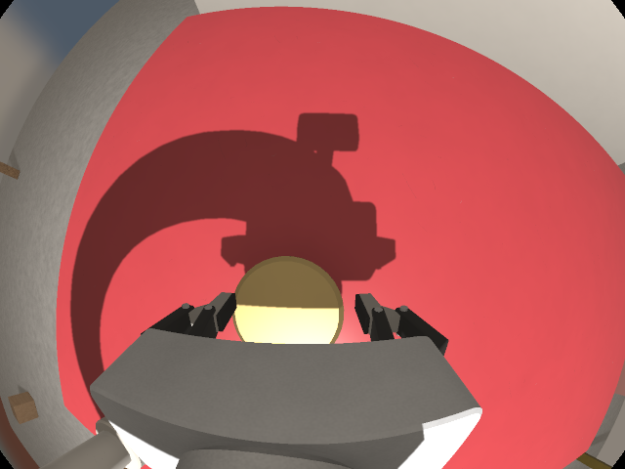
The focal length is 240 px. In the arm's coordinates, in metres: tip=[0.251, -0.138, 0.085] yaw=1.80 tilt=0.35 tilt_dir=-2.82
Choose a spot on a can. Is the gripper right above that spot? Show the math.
Can: pixel (288, 303)
Spot straight below the gripper: (296, 299)
Error right in the image ≈ -0.006 m
Error up in the image ≈ -0.003 m
Image right, in the arm's axes = (cos(yaw), sin(yaw)) = (cos(1.80), sin(1.80)) = (-0.227, 0.974)
Image up, in the arm's axes = (-sin(yaw), cos(yaw)) = (-0.974, -0.227)
Move = error right * image right + error up * image up = -0.006 * (-0.227, 0.974) + (-0.003) * (-0.974, -0.227) = (0.004, -0.005) m
Goal = tip + move = (0.251, -0.138) + (0.004, -0.005) = (0.255, -0.143) m
Length of the move = sqrt(0.004^2 + (-0.005)^2) = 0.006 m
Lined up (within 0.02 m)? 0.006 < 0.02, so yes
